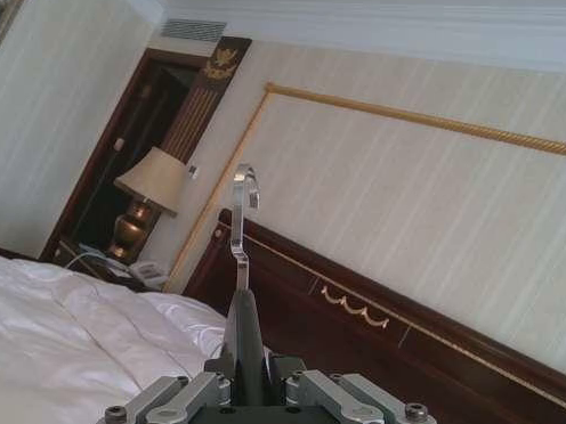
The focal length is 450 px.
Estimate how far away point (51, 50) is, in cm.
330.7
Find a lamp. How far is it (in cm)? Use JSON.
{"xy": [154, 181], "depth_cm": 267.4}
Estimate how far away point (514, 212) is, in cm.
177.5
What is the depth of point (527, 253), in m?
1.711
